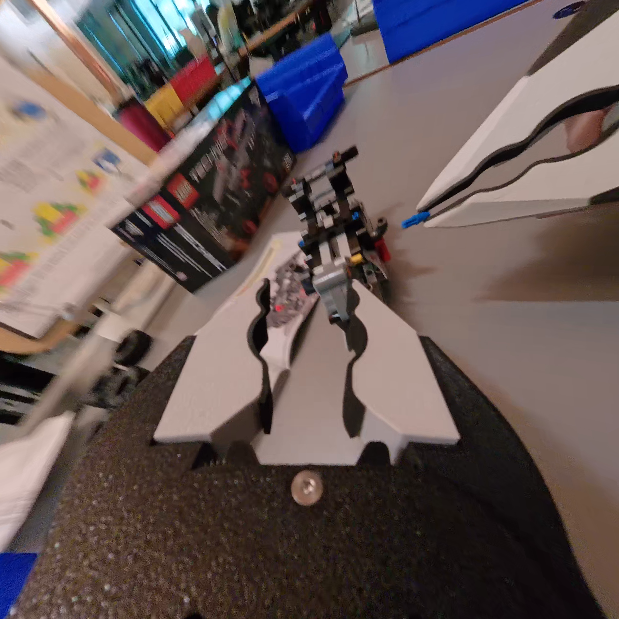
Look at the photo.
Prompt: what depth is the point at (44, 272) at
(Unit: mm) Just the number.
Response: 335

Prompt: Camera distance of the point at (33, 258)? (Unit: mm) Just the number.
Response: 332

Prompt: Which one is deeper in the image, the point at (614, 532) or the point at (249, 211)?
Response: point at (249, 211)

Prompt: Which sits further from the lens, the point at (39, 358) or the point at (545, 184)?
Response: point at (39, 358)

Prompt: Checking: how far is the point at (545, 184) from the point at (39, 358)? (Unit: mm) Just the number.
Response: 2438

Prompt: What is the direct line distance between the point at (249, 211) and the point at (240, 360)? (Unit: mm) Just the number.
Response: 381

